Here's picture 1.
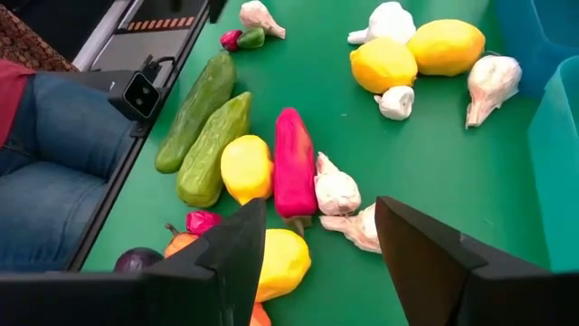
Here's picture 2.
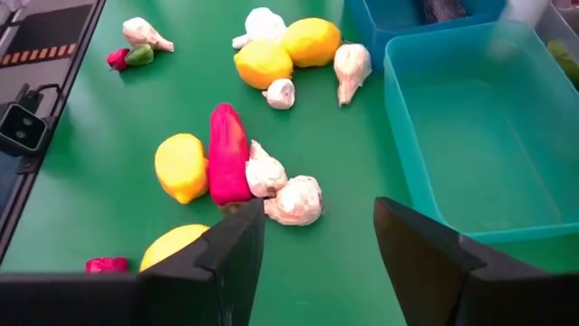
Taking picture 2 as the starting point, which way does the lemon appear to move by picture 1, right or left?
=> right
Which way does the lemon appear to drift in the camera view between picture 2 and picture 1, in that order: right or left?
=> right
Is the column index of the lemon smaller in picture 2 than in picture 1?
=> yes
